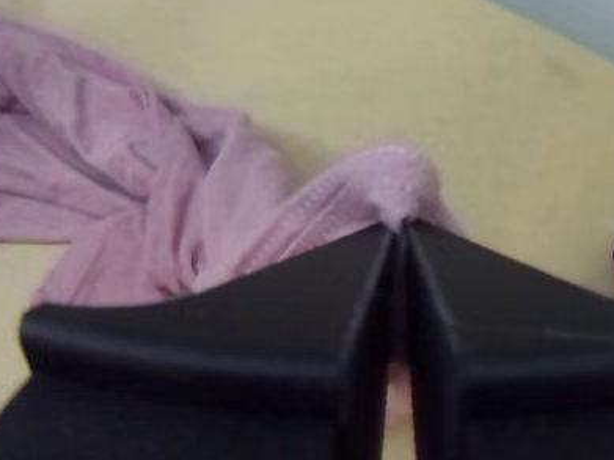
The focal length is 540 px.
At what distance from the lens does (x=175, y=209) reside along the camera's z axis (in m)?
0.304

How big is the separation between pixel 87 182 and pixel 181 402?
1.093 ft

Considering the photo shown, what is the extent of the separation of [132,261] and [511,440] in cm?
30.8

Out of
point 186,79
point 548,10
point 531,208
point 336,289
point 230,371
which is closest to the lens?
point 230,371

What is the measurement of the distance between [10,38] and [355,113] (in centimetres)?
30.2

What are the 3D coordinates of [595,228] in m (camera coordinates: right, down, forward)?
(0.208, 0.007, 0.356)

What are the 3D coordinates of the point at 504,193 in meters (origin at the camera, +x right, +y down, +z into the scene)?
(0.141, -0.023, 0.369)

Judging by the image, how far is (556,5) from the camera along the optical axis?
46.4cm

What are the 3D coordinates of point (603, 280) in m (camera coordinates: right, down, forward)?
(0.205, 0.045, 0.342)

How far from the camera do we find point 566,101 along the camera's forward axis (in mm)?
398

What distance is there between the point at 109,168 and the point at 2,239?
0.361 feet

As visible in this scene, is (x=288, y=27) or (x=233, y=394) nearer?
(x=233, y=394)

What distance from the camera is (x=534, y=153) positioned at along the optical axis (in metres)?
0.381

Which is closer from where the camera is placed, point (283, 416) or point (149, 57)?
point (283, 416)

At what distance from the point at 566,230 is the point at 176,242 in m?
0.263

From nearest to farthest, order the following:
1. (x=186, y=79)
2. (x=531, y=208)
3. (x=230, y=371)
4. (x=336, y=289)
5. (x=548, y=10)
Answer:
(x=230, y=371), (x=336, y=289), (x=531, y=208), (x=186, y=79), (x=548, y=10)

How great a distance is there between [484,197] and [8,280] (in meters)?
0.347

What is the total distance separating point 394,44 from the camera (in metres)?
0.420

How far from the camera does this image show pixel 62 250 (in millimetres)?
351

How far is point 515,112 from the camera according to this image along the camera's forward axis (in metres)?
0.394

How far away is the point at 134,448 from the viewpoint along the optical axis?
1.61 inches

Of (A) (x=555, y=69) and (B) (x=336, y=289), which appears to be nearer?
(B) (x=336, y=289)

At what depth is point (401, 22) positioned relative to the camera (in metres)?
0.429
